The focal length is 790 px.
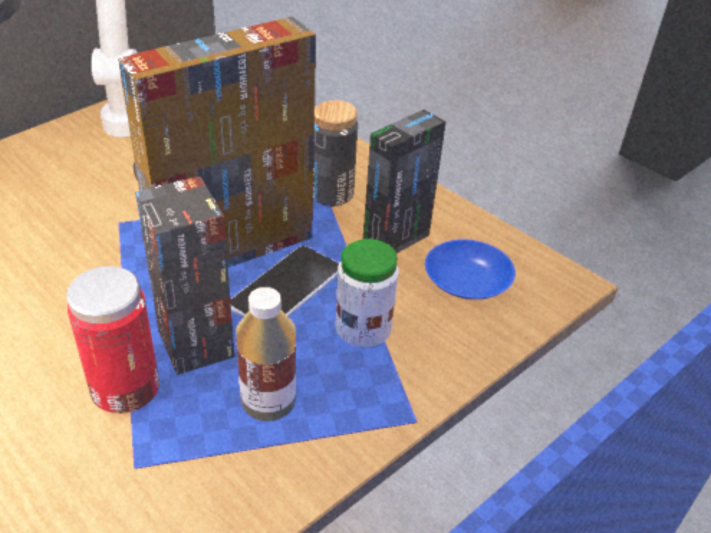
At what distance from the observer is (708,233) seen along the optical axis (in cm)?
213.8

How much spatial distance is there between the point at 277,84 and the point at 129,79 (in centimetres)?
16.6

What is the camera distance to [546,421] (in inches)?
64.42

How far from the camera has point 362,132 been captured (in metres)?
2.446

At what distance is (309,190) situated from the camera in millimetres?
1000

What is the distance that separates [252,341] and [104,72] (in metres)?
0.612

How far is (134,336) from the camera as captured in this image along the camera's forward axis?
754 millimetres

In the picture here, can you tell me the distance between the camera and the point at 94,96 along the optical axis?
1.322m

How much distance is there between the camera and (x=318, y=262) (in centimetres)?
100.7

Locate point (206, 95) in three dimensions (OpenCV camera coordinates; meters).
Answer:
(-0.159, -0.182, 0.835)

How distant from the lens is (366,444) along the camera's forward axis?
0.809 m

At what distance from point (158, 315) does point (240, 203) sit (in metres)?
0.175

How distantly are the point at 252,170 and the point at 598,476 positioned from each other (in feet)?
1.768

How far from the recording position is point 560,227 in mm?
2128

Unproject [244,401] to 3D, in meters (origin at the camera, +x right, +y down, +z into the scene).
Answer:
(-0.116, 0.141, 0.817)

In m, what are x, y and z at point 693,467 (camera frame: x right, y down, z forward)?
(0.362, 0.218, 0.888)
